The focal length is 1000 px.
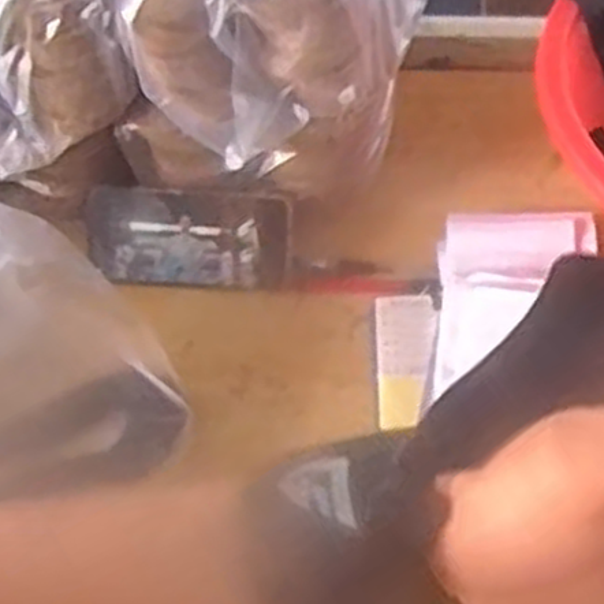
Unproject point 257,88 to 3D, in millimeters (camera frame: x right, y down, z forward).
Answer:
(-33, -158, 728)

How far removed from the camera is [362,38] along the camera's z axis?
0.721 metres

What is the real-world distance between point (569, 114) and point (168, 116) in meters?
0.319

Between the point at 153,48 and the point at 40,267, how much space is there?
17.3cm

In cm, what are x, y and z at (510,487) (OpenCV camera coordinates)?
(4.8, 4.2, 23.2)

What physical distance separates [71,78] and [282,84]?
155 mm

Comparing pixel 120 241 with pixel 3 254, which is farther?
pixel 120 241

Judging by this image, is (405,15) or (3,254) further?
(405,15)

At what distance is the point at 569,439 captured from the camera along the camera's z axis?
0.226m

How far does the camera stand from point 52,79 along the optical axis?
0.727 metres

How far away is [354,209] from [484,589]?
670mm

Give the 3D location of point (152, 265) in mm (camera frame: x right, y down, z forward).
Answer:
(-119, -30, 805)

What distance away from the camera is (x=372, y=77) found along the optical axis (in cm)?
74.8

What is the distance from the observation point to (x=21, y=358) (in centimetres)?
70.5

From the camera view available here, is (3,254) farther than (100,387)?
No

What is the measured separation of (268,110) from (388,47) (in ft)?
0.346

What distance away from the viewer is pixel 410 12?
75.9 centimetres

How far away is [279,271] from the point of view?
0.803 m

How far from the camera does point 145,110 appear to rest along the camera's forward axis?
0.759 m

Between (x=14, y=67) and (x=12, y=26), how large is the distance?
0.031 metres

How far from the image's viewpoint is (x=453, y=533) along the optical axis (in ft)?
0.800
